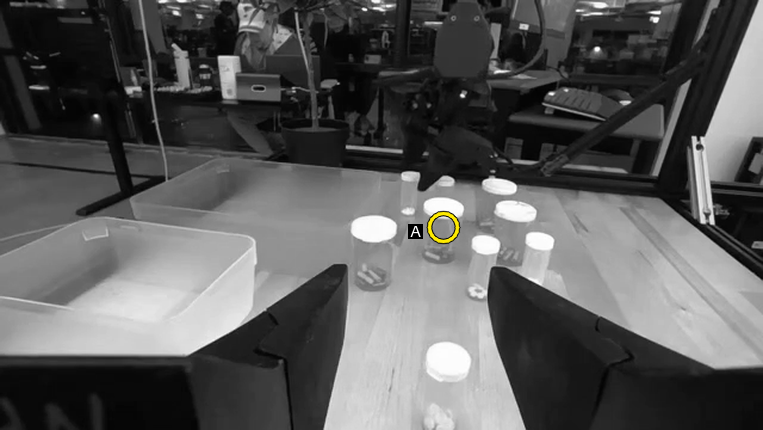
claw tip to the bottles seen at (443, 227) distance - 31.4 cm
